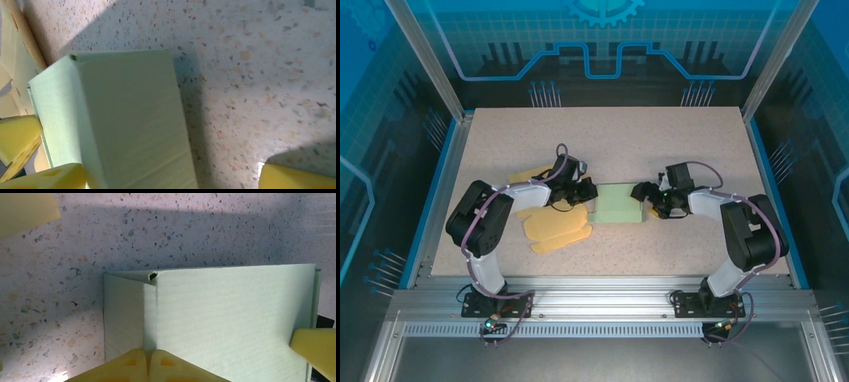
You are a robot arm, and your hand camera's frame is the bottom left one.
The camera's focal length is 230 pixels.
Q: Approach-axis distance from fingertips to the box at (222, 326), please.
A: About 25 mm, forward only.
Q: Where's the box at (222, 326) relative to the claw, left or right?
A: Should be right.
